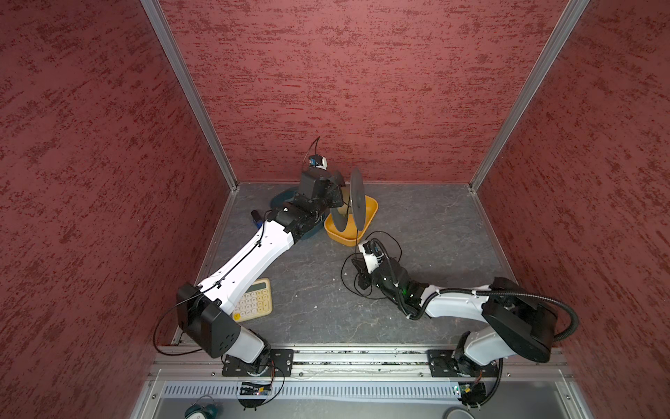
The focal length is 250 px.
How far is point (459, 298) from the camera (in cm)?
54.1
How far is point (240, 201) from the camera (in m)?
1.177
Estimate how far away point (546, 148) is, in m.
0.833
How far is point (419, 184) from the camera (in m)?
1.254
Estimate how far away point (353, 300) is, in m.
0.885
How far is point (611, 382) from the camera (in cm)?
63.6
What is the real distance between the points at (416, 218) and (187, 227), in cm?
91.4
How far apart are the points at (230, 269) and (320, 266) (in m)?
0.542
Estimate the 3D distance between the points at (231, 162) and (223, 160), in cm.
4.7
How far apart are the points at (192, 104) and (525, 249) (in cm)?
134.1
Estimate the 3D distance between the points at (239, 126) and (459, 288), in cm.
97.4
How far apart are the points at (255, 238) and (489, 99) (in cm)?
95.7
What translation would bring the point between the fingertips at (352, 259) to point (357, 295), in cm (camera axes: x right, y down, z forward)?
1.9, 12.8, 2.4
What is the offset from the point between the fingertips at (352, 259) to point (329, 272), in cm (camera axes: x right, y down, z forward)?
-8.1, 6.8, 10.1
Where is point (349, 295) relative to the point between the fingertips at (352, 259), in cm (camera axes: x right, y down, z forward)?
-0.8, 13.8, 5.2
